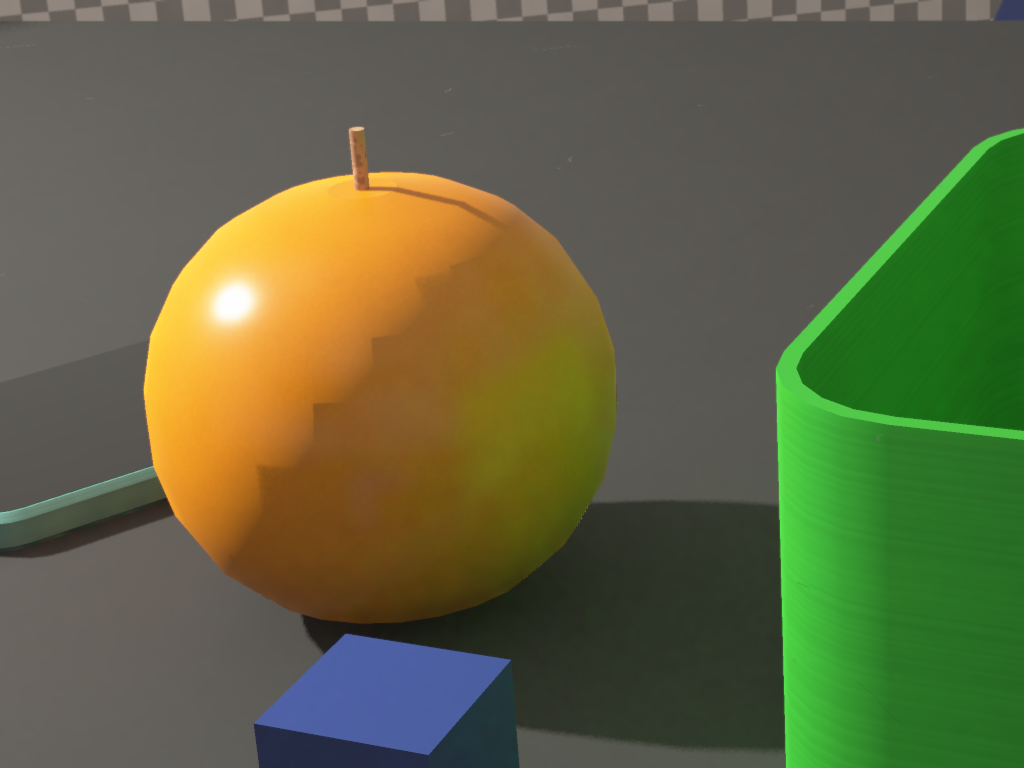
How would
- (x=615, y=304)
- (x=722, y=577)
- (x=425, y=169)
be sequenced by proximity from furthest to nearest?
(x=425, y=169) > (x=615, y=304) > (x=722, y=577)

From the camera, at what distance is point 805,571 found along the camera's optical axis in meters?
0.291

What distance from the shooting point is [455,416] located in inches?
13.42

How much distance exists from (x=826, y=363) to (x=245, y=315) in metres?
0.095

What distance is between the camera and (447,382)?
1.116ft

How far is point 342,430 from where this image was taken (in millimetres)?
339

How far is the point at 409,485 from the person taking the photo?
0.342 m

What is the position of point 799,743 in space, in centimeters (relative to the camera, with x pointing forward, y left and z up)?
(30.3, -4.0, -5.0)

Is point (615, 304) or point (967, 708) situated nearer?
point (967, 708)

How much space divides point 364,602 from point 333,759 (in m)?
0.062

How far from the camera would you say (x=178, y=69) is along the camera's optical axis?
0.786 metres

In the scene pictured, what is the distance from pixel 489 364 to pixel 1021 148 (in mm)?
111

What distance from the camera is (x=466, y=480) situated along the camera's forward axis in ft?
1.128

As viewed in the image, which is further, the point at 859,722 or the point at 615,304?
the point at 615,304

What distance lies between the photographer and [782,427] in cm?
29.0

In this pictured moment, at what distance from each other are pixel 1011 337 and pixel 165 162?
0.339 m

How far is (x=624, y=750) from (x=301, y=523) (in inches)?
2.42

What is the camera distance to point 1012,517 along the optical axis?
27.0 centimetres

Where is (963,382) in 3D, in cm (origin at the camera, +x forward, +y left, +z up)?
(38.2, -7.9, 0.0)

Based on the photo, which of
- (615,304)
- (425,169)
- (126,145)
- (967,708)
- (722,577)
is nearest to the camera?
(967,708)

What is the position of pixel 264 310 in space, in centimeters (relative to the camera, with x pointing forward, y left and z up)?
(34.5, 3.9, 1.2)

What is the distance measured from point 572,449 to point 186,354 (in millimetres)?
64
